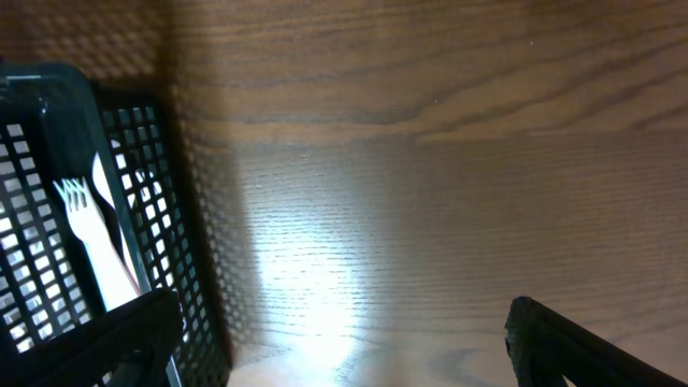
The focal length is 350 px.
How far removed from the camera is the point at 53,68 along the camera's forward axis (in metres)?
0.172

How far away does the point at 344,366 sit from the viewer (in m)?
0.315

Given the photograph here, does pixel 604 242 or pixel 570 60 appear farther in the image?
pixel 604 242

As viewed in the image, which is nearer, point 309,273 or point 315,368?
point 309,273

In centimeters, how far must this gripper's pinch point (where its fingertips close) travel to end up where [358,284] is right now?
19.9

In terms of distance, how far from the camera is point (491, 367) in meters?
0.301

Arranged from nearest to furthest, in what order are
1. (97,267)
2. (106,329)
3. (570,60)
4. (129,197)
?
(106,329)
(129,197)
(570,60)
(97,267)

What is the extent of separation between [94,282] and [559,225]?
0.378 m

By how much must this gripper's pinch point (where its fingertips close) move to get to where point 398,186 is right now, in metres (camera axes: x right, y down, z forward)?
(0.043, -0.039, 0.167)

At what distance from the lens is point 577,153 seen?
0.243 metres

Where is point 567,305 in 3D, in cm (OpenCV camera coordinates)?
(18.2, 9.2, 27.8)

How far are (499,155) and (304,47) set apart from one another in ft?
0.512

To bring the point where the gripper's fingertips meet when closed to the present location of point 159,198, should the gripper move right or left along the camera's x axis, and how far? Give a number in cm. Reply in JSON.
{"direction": "left", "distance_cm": 12.3}

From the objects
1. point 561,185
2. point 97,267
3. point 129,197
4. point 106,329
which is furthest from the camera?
point 97,267

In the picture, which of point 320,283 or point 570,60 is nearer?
point 570,60

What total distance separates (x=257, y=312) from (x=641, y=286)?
310mm

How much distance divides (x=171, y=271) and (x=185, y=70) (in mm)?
143

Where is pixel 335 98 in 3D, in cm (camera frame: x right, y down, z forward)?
(-0.3, -6.6, 24.7)

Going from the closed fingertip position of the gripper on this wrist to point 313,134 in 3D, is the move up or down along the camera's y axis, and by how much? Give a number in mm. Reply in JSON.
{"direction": "up", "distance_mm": 77}

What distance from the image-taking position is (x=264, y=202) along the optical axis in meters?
0.275

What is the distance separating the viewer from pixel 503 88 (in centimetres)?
23.5

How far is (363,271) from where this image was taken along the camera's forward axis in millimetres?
285

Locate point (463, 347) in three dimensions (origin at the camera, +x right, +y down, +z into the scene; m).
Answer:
(0.106, 0.134, 0.298)

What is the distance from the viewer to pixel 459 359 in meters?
0.302

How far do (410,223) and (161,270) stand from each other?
177 mm

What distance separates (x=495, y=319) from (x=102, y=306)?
0.336 metres

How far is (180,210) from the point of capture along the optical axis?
261 mm
